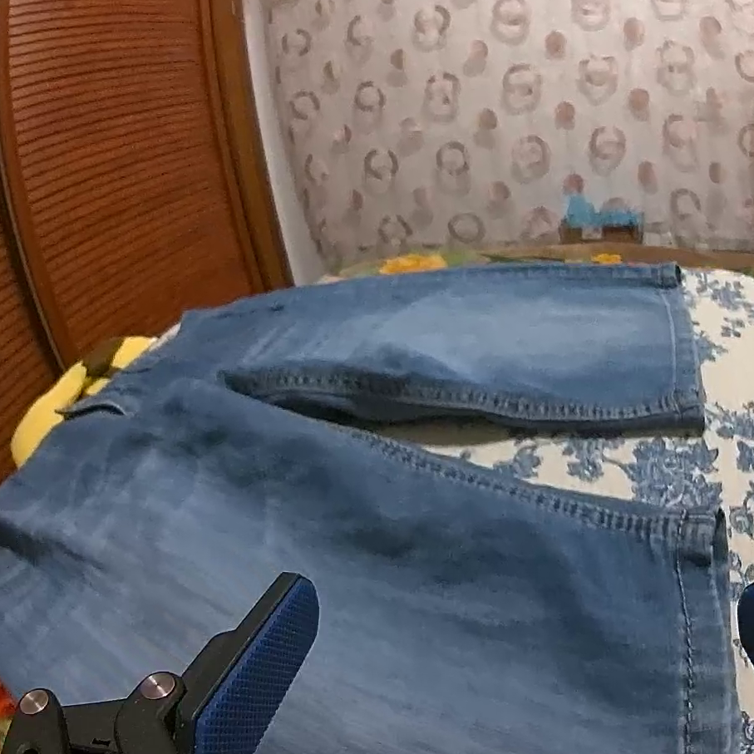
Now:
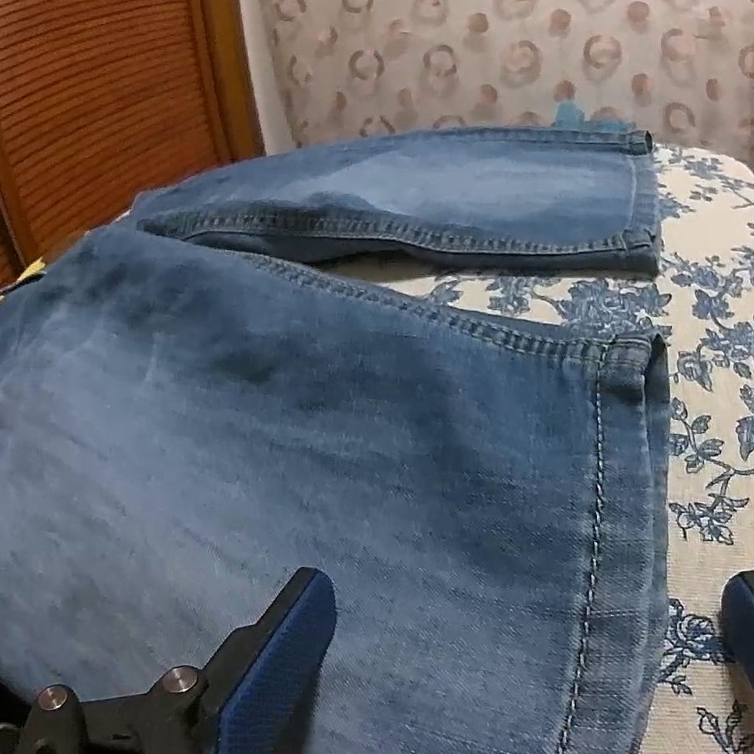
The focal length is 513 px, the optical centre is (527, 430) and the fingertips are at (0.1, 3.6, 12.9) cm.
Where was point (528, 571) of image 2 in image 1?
[642, 703]
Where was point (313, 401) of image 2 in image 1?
[450, 576]
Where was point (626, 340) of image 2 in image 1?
[696, 516]
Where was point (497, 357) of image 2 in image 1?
[597, 536]
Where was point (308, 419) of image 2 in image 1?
[445, 590]
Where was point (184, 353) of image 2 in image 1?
[306, 522]
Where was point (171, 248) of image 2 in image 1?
[275, 419]
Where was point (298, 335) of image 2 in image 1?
[430, 521]
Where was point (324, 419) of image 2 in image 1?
[461, 591]
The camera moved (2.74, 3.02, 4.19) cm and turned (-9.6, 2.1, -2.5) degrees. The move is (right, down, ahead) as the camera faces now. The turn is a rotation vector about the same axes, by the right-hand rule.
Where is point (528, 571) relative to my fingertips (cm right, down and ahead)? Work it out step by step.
Match in image 1: (642, 703)
Lens distortion: too large to triangulate
Estimated depth ≈ 11.4 cm
Right of the camera = (x − centre x) × depth ÷ focal length = (528 − 527) × 11.4 ÷ 513 = 0.0 cm
Down from the camera = (y − centre y) × depth ÷ focal length = (571 − 430) × 11.4 ÷ 513 = 3.1 cm
Offset = (right, down, depth) − fingertips = (0.0, 3.1, 11.4) − (0.1, 3.6, 12.9) = (-0.1, -0.5, -1.5) cm
If I closed now, would that point be between the fingertips? yes
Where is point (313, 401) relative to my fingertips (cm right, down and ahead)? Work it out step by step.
Match in image 1: (450, 576)
Lens distortion: too large to triangulate
Estimated depth ≈ 14.6 cm
Right of the camera ≈ -6.5 cm
Down from the camera ≈ -0.9 cm
Offset = (right, down, depth) − fingertips = (-6.5, -0.9, 14.6) − (0.1, 3.6, 12.9) = (-6.6, -4.5, 1.7) cm
If I closed now, would that point be between the fingertips? no
